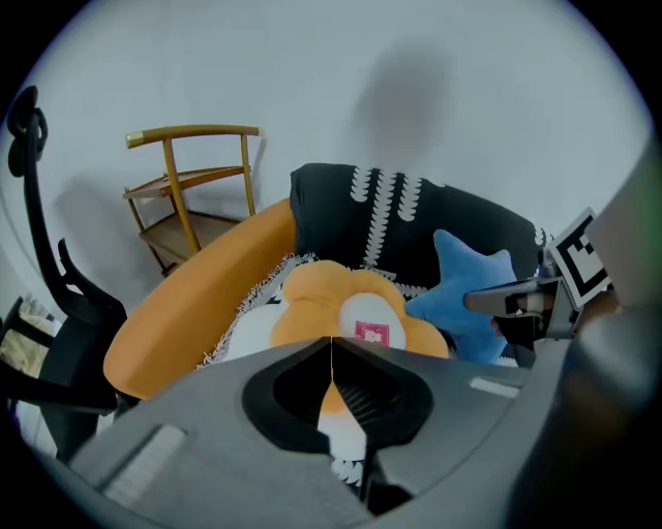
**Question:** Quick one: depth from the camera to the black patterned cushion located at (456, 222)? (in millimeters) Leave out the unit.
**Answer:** 337

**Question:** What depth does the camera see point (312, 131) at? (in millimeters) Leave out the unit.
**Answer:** 380

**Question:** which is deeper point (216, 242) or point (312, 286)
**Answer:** point (216, 242)

